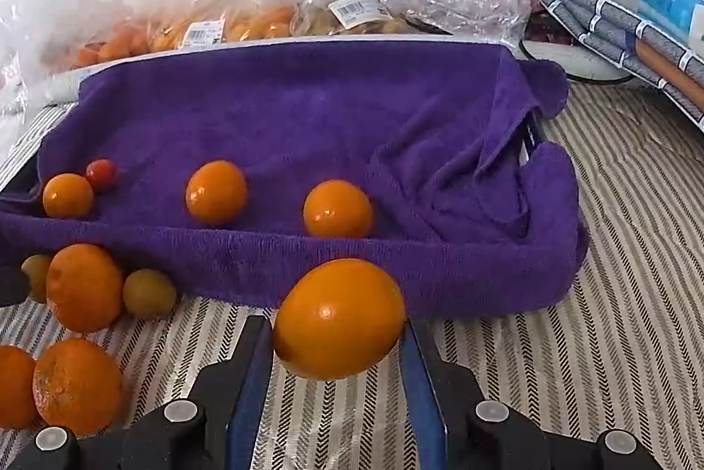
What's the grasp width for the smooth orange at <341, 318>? The smooth orange at <341, 318>: about 4 centimeters.
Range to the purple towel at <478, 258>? It's about 15 centimeters away.
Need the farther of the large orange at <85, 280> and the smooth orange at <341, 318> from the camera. Probably the large orange.
